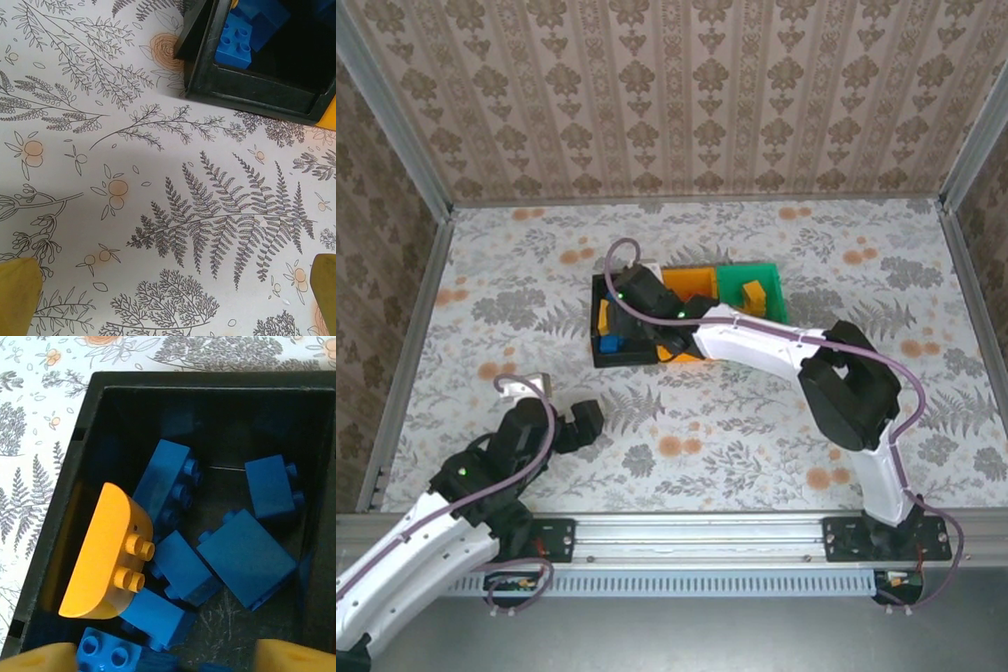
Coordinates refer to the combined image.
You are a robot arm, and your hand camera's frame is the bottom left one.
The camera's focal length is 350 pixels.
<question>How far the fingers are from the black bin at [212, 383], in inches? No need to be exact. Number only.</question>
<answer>4</answer>
